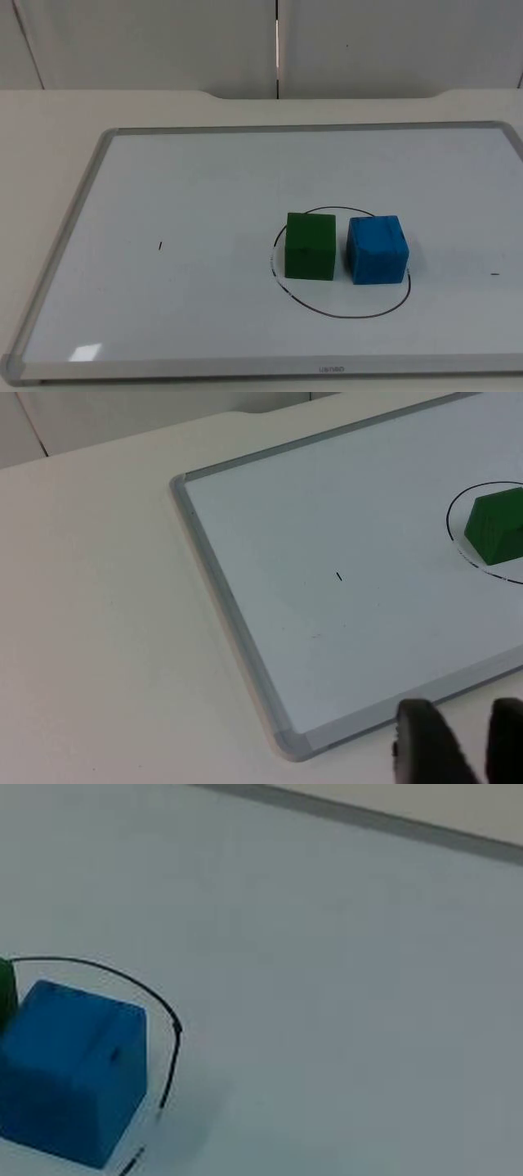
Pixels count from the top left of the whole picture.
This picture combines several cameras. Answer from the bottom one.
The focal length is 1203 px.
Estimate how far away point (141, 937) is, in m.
0.595
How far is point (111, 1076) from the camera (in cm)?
46.6
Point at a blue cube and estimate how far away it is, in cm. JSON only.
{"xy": [64, 1069], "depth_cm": 46.1}
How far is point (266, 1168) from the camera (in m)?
0.496
